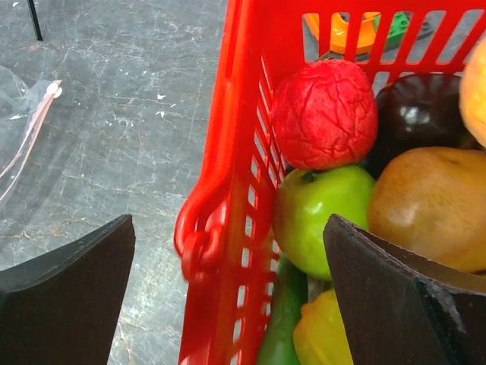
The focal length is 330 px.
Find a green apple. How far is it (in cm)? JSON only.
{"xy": [317, 194], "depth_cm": 20.0}
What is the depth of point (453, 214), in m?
0.150
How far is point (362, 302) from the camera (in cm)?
10.5
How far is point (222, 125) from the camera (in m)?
0.143
